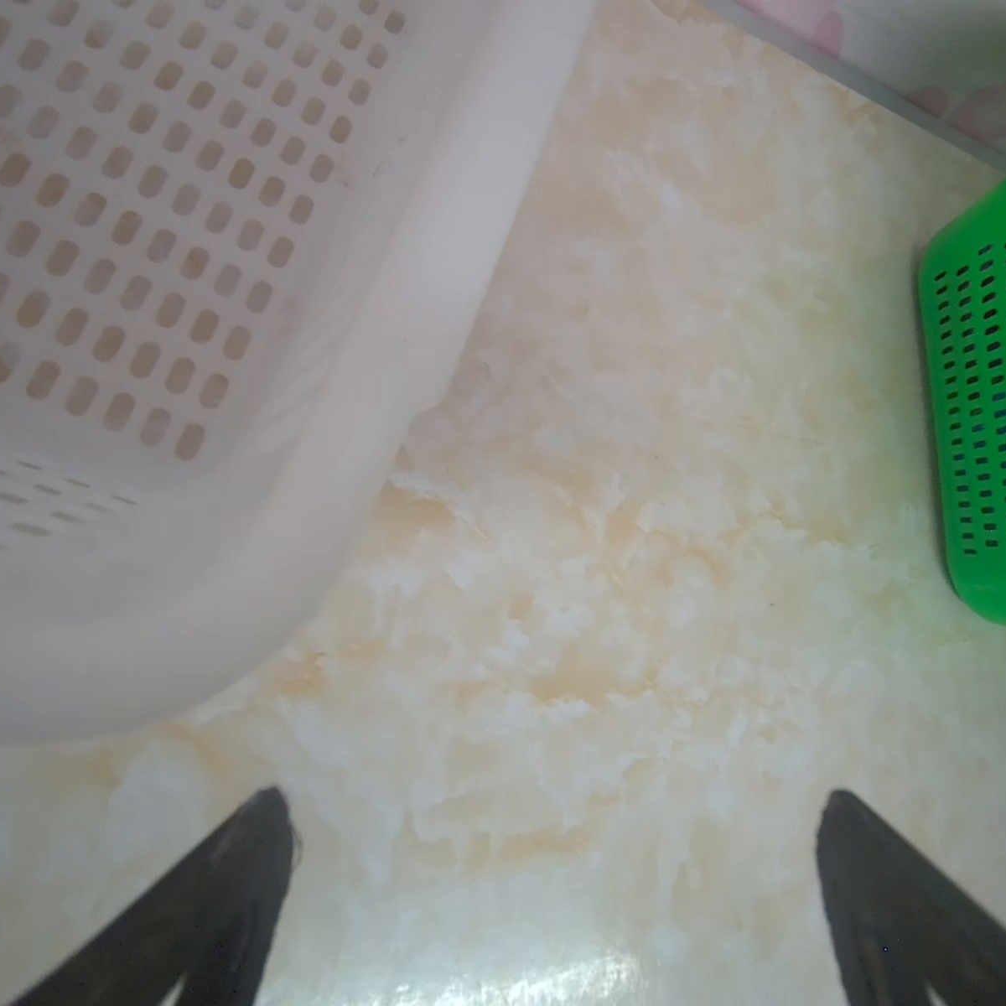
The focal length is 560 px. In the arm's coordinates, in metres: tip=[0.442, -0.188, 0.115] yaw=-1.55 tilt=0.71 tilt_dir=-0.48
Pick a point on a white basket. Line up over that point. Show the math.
White basket: at (136, 232)
Where the gripper would land: (422, 708)
Offset right in the image ≈ -0.089 m
Offset up in the image ≈ 0.134 m
Image right, in the arm's axes = (cos(yaw), sin(yaw)) = (cos(-1.55), sin(-1.55)) = (0.021, -1.000)
Image up, in the arm's axes = (-sin(yaw), cos(yaw)) = (1.000, 0.021)
Move = offset right × image right + offset up × image up = -0.089 × (0.021, -1.000) + 0.134 × (1.000, 0.021) = (0.132, 0.092) m
Goal = tip + move = (0.442, -0.188) + (0.132, 0.092) = (0.574, -0.096) m
Distance to move = √(0.132² + 0.092²) = 0.161 m
Already lined up (within 0.02 m)? 0.161 ≥ 0.02, so no
